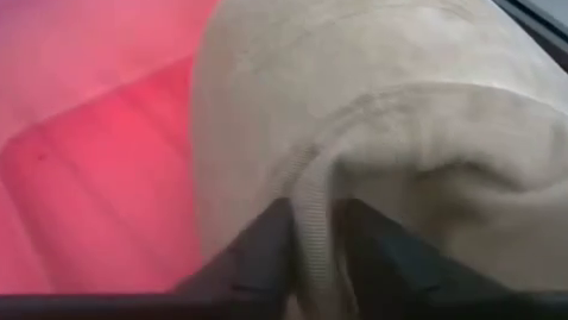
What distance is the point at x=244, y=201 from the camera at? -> 10.7 cm.
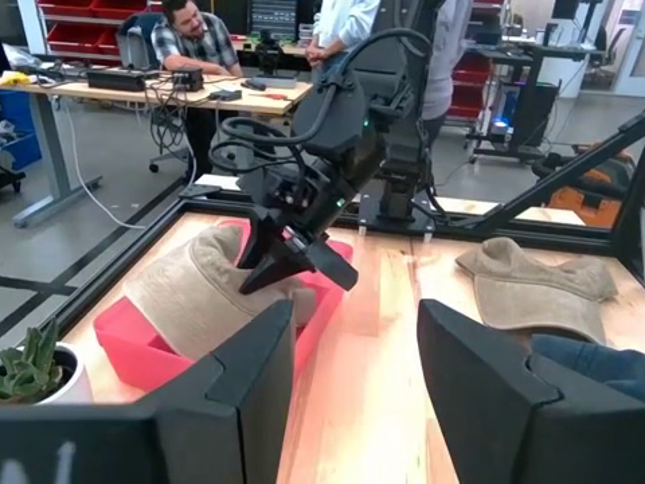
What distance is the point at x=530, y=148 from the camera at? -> 375.8 cm.
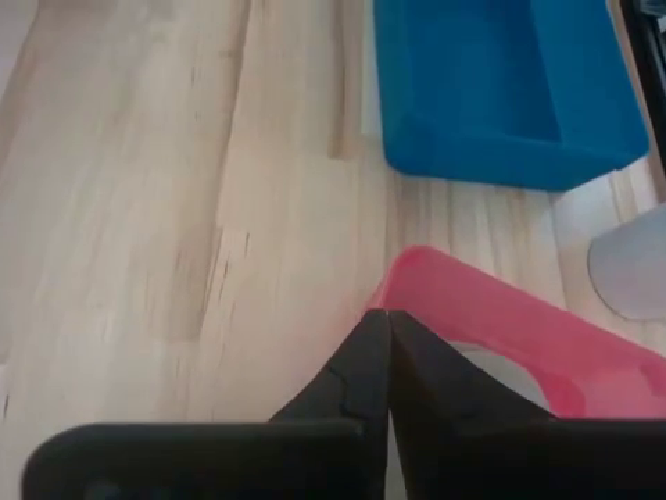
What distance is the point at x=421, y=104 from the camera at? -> 36.3 cm.
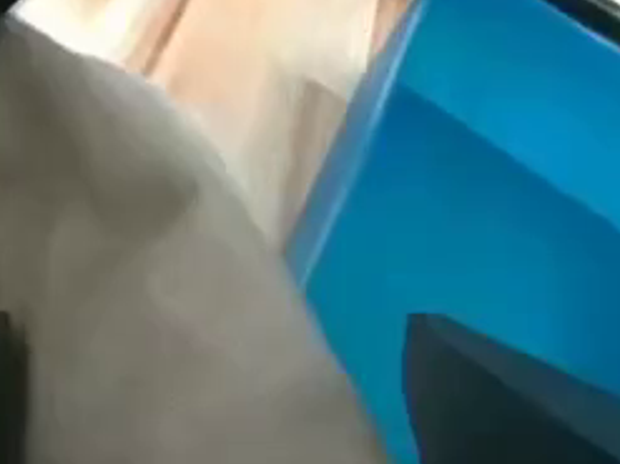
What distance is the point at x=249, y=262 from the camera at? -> 10.5 cm.
